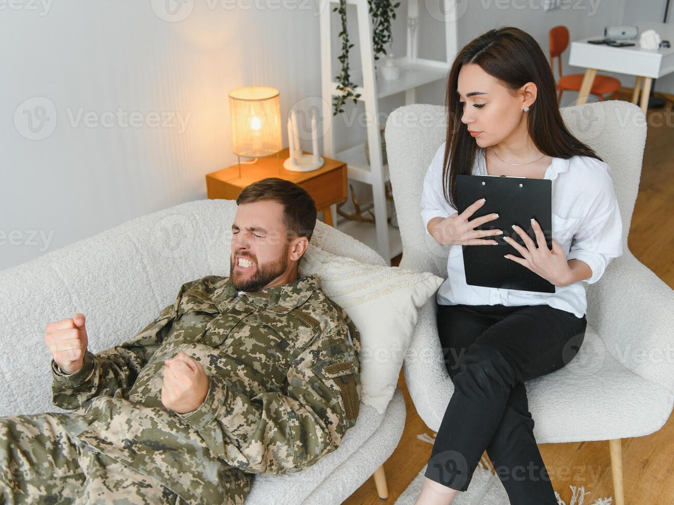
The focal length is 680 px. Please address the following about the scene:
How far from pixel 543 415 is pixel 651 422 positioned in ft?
0.70

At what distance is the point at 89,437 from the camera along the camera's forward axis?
121cm

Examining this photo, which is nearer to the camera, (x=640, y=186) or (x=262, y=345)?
(x=262, y=345)

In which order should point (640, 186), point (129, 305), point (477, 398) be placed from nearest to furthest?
1. point (477, 398)
2. point (129, 305)
3. point (640, 186)

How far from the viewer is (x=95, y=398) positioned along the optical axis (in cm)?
132

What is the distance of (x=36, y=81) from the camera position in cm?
186

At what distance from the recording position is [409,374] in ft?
4.90

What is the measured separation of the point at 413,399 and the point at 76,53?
52.0 inches

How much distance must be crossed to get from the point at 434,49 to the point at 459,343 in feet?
6.63

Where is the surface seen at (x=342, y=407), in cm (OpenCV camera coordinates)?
(1, 30, 133)

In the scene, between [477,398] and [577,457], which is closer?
[477,398]

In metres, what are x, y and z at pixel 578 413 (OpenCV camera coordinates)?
(0.50, 0.33, 1.40)

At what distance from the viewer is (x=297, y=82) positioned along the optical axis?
2596mm

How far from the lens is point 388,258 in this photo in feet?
8.62

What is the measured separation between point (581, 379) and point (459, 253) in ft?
1.30

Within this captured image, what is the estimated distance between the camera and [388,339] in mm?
1466

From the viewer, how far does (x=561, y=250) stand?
4.73 ft

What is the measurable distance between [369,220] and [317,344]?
1611 millimetres

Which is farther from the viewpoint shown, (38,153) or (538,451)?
(38,153)

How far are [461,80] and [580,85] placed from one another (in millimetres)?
2621

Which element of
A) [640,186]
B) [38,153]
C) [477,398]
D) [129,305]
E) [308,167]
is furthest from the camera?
[640,186]

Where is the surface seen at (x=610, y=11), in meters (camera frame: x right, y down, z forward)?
(1.89, -1.67, 4.68)

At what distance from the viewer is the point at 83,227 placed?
209 cm
